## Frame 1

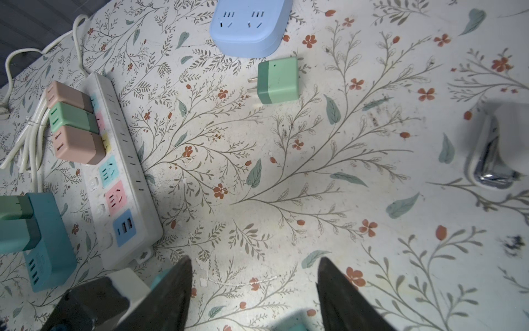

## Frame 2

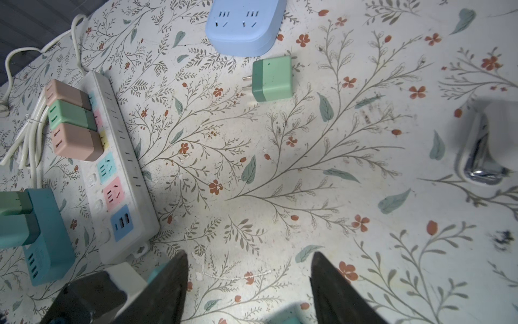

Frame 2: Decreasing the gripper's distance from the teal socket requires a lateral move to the left.
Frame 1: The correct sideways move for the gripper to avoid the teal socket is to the right.
